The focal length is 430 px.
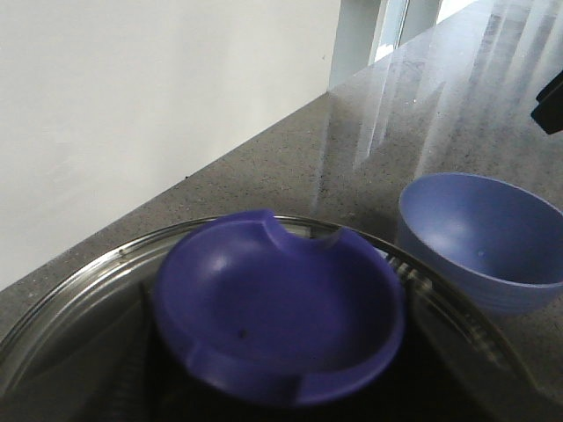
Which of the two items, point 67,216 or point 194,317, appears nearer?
point 194,317

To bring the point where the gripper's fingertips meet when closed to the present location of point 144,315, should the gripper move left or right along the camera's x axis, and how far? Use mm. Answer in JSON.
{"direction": "left", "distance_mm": 32}

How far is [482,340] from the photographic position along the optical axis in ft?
0.284

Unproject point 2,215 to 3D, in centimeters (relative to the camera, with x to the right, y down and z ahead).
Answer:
(-20.2, 1.6, 31.6)

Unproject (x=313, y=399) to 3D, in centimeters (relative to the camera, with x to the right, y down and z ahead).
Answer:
(0.6, 4.1, 8.7)

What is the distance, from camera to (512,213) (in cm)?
41.2

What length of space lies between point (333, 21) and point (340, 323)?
24.51 inches

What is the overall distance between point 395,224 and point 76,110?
311 mm

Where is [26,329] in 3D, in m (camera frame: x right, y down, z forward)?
(-0.085, 0.045, 0.146)

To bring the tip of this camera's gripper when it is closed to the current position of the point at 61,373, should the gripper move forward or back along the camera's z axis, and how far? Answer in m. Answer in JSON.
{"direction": "back", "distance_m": 0.043}

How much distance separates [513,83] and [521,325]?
0.611 m

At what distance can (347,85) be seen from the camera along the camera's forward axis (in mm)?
756

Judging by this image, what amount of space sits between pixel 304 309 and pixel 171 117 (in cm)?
35.0

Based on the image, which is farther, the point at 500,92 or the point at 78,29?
the point at 500,92

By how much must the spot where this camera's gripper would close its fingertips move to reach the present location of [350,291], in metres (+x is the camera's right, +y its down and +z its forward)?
(0.019, -0.007, 0.001)

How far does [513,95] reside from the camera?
2.536 feet

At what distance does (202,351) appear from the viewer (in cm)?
9.5

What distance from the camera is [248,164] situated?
20.39 inches

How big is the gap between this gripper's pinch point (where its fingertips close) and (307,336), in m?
0.010

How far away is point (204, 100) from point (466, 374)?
1.376ft

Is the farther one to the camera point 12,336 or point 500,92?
point 500,92

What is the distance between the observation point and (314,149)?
0.563 m

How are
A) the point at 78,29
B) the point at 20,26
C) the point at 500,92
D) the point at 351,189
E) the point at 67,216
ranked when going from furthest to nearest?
the point at 500,92 → the point at 351,189 → the point at 67,216 → the point at 78,29 → the point at 20,26

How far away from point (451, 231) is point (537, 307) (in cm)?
10.2

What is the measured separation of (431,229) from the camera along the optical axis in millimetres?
419

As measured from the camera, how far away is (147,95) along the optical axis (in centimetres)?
39.0

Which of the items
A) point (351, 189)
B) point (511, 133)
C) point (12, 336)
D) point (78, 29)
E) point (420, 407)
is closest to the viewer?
point (420, 407)
